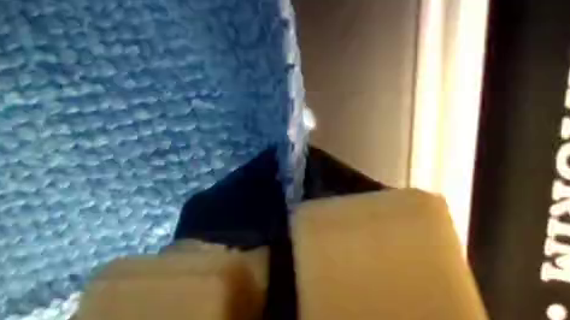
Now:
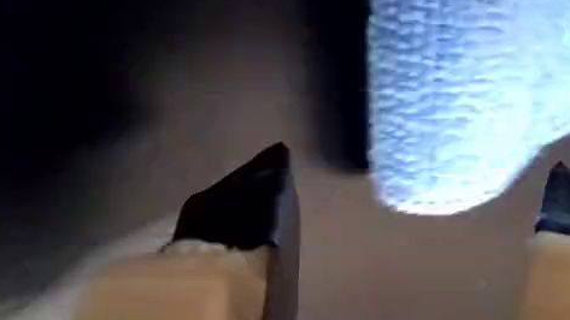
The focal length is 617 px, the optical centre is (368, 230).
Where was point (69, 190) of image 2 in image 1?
out of view
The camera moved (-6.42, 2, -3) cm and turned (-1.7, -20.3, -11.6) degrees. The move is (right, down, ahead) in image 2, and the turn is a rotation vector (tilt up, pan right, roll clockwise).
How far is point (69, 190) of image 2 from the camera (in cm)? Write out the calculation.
Same point in image 1: out of view, so can't triangulate
Depth by eye ≈ 13.7 cm
